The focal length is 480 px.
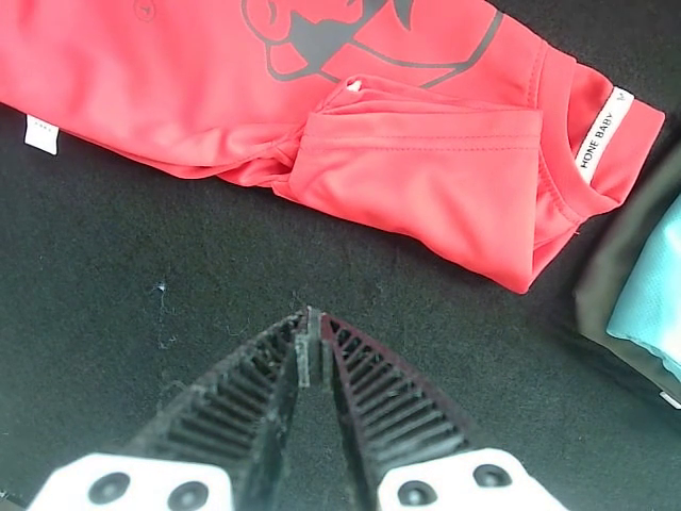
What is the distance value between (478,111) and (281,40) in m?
0.10

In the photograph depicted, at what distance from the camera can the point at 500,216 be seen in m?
0.23

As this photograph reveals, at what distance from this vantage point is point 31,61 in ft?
0.74

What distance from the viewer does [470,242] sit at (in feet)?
0.76

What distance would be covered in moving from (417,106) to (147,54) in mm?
130

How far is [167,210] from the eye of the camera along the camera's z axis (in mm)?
261

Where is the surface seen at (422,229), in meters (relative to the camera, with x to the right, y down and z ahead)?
(0.043, -0.009, 0.235)

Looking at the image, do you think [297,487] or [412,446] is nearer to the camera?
[412,446]

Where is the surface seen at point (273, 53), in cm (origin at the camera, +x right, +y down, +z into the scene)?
(-3.0, -9.5, 23.6)

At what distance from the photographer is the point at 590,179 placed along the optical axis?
0.775 feet

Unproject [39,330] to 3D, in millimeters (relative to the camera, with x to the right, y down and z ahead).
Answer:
(-164, 46, 270)

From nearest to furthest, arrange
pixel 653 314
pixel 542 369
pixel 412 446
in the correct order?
pixel 412 446, pixel 653 314, pixel 542 369

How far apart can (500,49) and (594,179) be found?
0.08 m

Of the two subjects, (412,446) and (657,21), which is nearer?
(412,446)

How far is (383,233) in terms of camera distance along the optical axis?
26.5 centimetres

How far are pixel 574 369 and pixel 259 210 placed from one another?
0.20 metres

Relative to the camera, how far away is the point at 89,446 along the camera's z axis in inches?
11.09

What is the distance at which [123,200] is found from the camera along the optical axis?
0.851 feet

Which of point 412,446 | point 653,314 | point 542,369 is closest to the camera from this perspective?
point 412,446

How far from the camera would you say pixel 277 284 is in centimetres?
26.9

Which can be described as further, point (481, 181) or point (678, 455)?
point (678, 455)

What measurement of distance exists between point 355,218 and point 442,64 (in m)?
0.09
